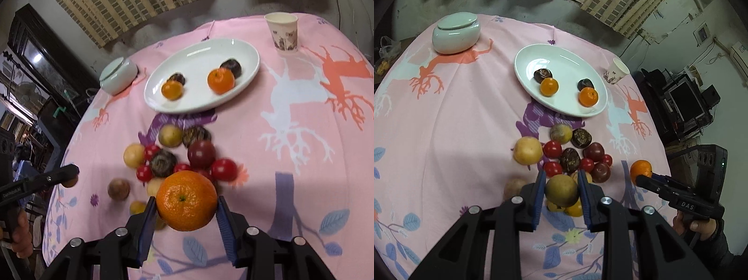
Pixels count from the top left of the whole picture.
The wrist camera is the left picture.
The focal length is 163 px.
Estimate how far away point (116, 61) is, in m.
0.426
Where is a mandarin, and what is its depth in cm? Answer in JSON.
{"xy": [187, 200], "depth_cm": 10.2}
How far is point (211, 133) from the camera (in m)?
0.246
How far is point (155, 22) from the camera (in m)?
0.763
